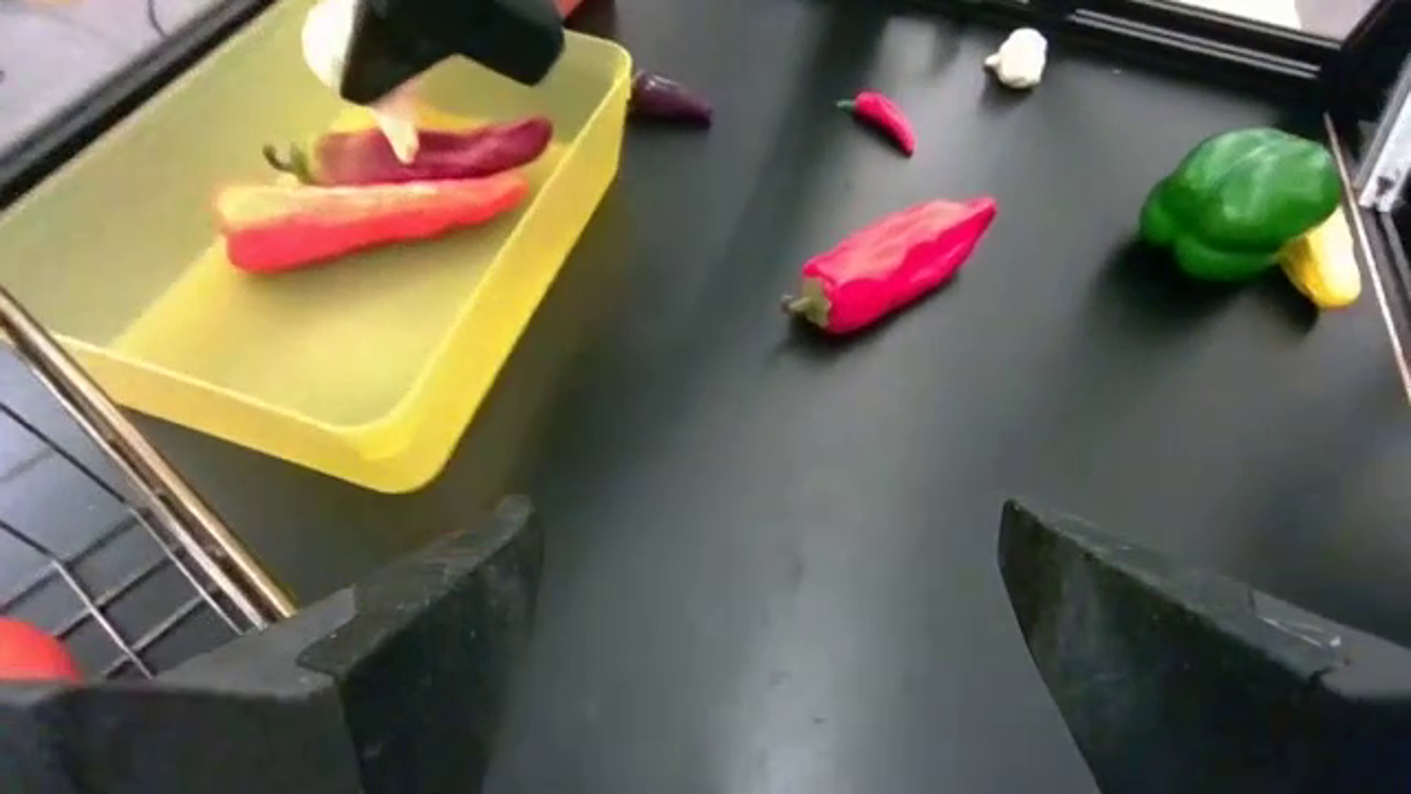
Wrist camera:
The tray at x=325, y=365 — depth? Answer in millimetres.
Looks like 328 mm.
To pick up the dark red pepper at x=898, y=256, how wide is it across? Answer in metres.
Roughly 0.043 m.
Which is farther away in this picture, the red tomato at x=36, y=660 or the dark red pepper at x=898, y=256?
The dark red pepper is more distant.
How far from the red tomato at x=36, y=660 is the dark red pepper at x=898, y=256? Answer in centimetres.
Roughly 35.9 cm in a straight line.
